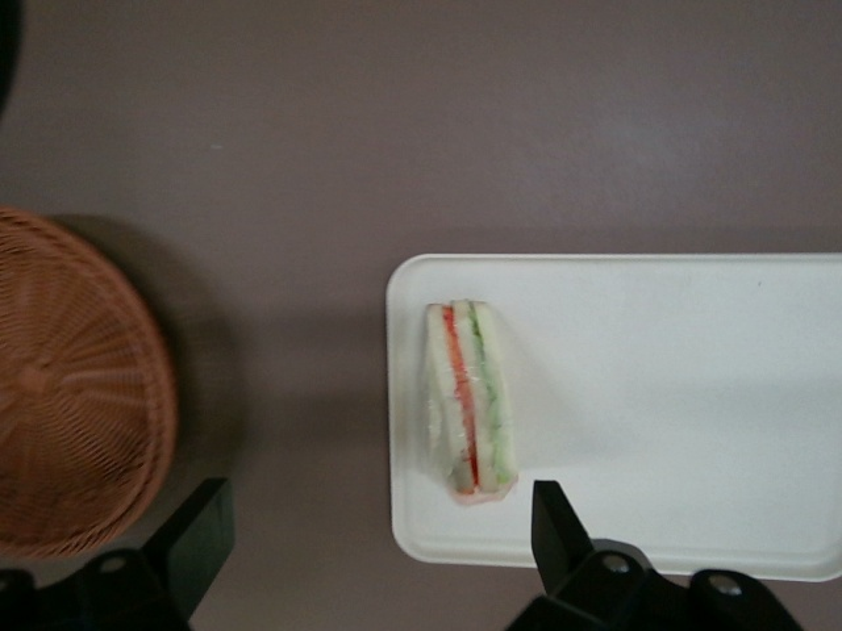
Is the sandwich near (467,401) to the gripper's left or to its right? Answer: right
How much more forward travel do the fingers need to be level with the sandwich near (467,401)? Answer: 19.4 centimeters
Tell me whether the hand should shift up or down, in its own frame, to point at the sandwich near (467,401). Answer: down
